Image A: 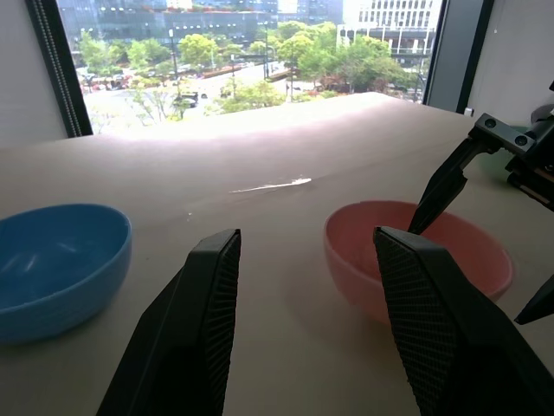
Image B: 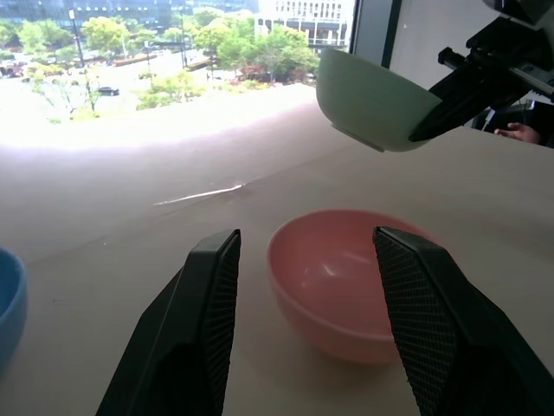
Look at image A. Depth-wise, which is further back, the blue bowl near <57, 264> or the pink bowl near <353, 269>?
The blue bowl
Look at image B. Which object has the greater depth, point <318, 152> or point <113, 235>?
Point <318, 152>
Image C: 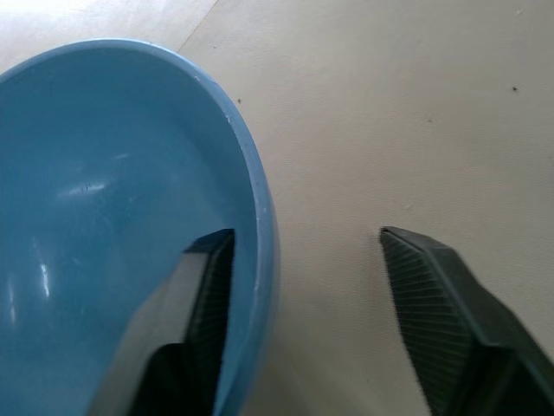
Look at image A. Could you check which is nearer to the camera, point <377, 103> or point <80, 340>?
Point <80, 340>
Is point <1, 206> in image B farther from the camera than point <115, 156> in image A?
No
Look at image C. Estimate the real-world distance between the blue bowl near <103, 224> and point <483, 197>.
14.0 cm
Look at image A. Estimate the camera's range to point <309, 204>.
40.5 cm
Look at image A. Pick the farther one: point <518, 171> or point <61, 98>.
Point <61, 98>
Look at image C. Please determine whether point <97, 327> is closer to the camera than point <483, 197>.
No
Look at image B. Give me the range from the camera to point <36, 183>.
41.7 cm
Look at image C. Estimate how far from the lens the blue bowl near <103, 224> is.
14.1 cm
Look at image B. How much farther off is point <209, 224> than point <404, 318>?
27.0 cm
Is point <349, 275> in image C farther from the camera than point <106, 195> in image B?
No
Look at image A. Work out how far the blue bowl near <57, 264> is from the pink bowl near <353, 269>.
25.1 cm
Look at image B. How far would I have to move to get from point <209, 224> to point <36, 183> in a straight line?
24.2 cm
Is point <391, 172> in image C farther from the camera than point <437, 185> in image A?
No
